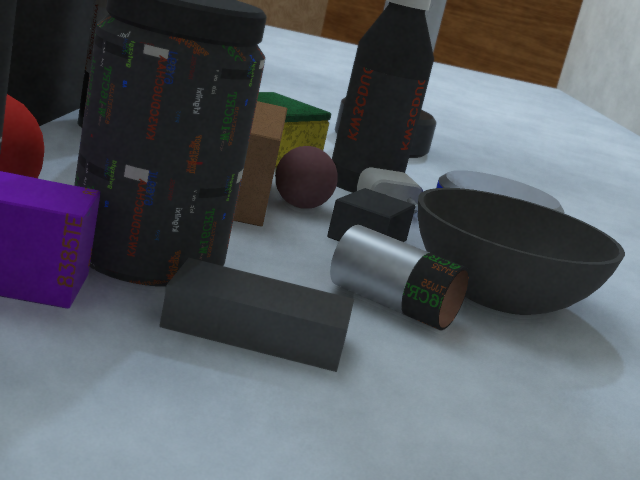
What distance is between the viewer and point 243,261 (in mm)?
470

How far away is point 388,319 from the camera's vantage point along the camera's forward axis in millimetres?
439

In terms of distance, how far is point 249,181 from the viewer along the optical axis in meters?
0.521

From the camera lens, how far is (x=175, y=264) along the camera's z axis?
0.409 metres

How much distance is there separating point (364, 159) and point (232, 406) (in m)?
0.336

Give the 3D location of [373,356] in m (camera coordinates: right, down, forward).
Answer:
(0.023, 0.051, 0.396)

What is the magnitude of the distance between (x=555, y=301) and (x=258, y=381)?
0.599ft

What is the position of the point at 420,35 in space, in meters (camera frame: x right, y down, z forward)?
(0.069, -0.140, 0.621)

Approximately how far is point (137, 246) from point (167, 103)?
0.066m

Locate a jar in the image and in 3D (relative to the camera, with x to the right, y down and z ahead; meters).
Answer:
(168, 131), at (-0.064, -0.046, 0.385)

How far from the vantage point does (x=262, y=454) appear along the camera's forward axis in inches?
11.97

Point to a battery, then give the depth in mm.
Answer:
[399,276], 434 mm

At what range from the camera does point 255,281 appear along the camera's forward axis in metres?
0.395

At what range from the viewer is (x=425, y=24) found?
0.627 metres

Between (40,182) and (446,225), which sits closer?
(40,182)

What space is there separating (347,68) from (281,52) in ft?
0.314

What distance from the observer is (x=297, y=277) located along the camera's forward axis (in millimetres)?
466

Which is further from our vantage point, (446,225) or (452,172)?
(452,172)
